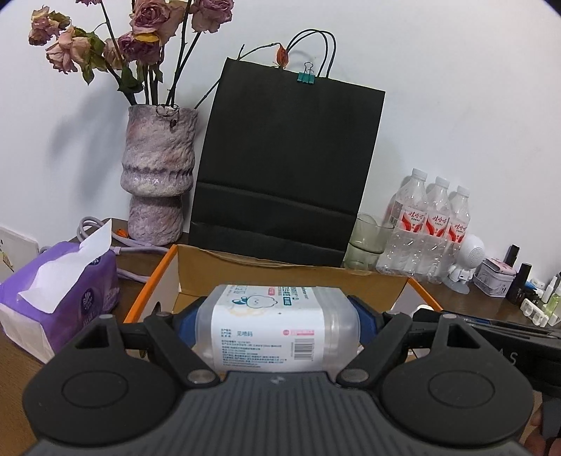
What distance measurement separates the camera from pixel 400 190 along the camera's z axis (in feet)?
1.566

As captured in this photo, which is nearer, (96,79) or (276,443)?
(276,443)

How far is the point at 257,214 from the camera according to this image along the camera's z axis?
400mm

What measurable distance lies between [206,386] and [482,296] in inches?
27.37

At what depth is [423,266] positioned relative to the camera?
19.93 inches

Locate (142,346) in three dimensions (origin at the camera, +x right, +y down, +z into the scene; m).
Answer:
(-0.052, 0.043, 0.084)

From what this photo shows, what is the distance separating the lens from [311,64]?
41.2cm

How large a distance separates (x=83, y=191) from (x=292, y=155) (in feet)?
1.686

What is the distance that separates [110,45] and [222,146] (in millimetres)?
281

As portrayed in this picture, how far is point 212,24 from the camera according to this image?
25.9 cm

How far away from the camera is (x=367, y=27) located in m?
0.374

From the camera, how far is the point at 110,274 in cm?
24.7

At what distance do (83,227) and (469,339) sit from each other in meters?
0.580

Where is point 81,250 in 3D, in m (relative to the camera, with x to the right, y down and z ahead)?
(-0.210, 0.016, 0.222)

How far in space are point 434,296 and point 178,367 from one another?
534 mm

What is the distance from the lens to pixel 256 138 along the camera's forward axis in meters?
0.366

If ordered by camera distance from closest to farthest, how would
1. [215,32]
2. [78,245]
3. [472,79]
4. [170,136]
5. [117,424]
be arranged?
[117,424] < [78,245] < [215,32] < [170,136] < [472,79]

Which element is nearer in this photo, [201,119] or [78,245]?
[78,245]

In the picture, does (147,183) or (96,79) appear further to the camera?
(96,79)

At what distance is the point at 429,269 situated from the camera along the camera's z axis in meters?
0.509

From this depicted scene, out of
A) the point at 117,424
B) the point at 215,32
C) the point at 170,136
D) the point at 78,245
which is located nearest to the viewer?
the point at 117,424

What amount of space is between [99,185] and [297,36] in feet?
1.723

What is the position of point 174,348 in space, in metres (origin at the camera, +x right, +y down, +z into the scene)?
(-0.032, 0.035, 0.071)
